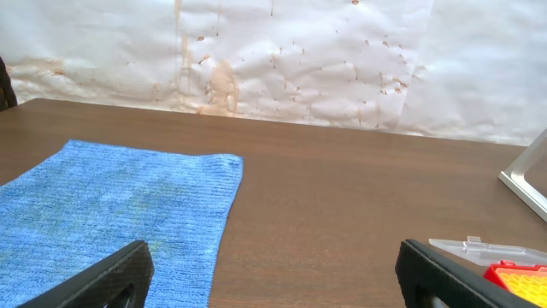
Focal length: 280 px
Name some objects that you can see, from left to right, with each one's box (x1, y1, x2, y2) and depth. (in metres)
- blue towel: [0, 140, 243, 307], 0.349 m
- clear plastic case: [429, 236, 547, 266], 0.331 m
- red and yellow box: [484, 261, 547, 308], 0.230 m
- silver metal stand: [498, 129, 547, 222], 0.468 m

